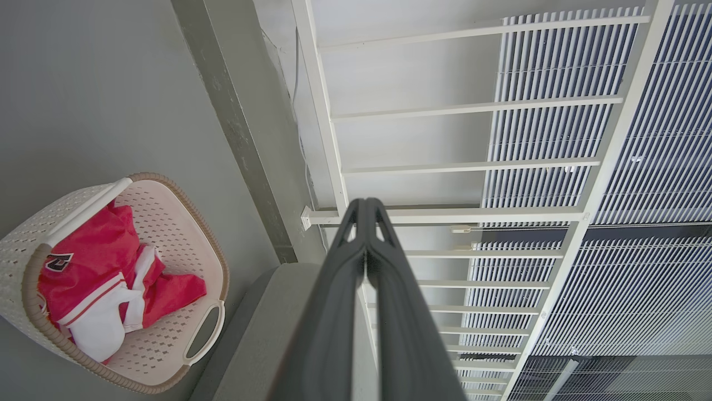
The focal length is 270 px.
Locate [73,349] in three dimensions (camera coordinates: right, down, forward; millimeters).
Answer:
(-289, 162, 256)

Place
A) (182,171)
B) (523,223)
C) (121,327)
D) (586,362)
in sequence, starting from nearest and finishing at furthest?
1. (121,327)
2. (182,171)
3. (523,223)
4. (586,362)

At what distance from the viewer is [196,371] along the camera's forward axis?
0.564 meters

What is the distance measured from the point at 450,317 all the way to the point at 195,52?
4.983 ft

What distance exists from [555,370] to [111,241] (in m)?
2.200

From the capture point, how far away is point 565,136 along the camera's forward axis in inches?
31.05

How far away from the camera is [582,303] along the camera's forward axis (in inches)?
48.56

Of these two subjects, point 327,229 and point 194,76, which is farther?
point 327,229

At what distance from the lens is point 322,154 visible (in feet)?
3.656

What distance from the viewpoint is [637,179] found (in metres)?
0.907

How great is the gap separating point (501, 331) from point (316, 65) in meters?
1.484

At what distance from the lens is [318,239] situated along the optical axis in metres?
1.228

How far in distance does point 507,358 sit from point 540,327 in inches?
15.55

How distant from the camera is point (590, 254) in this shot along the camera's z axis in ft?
3.540

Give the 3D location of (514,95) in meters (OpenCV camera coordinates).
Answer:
(0.455, -0.275, 0.763)

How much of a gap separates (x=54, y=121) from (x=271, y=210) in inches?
21.81

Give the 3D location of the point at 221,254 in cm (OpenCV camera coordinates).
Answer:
(-24.3, 11.4, 49.0)

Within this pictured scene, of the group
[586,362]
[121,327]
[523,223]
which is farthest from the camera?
[586,362]

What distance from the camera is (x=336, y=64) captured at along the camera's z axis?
3.141ft

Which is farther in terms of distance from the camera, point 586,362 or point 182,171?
point 586,362

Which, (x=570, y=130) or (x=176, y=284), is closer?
(x=176, y=284)

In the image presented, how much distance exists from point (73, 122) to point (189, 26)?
0.333 m

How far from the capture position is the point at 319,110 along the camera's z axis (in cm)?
79.4
